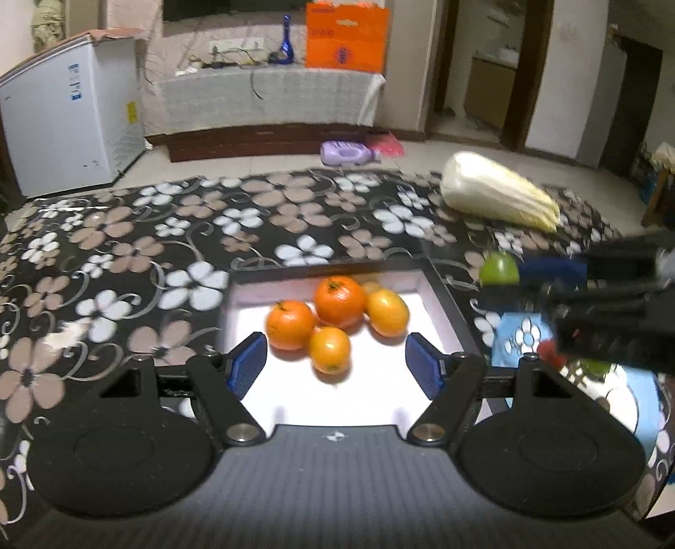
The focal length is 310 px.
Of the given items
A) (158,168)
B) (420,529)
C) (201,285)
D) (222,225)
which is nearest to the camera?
(420,529)

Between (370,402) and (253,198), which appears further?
(253,198)

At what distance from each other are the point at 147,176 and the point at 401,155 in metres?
1.514

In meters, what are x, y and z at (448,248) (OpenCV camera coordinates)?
(0.134, -0.020, 0.363)

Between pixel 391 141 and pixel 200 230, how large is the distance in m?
1.811

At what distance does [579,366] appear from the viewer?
0.226m

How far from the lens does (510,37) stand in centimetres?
246.8

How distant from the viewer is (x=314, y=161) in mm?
1664

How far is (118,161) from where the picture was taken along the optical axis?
142.0 cm

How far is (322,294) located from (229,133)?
1615 mm

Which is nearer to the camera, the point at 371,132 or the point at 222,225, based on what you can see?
the point at 222,225

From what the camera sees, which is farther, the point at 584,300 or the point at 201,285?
the point at 201,285

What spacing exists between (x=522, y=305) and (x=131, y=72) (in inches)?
85.52

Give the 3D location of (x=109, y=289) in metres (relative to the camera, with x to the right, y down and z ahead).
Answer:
(-0.241, 0.026, 0.269)

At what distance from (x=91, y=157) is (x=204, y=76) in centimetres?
75.1

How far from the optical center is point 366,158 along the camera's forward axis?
5.314 feet

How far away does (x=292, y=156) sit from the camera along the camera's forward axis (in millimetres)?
1697

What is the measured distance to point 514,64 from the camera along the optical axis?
7.160 feet

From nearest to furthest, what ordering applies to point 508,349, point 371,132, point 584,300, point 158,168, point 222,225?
point 584,300 → point 508,349 → point 222,225 → point 158,168 → point 371,132

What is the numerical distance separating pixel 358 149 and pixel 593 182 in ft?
7.929

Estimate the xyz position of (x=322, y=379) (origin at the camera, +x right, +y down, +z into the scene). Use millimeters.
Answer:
(-10, 84, 221)

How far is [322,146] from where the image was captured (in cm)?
163.2

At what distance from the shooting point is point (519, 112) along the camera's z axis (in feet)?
7.131
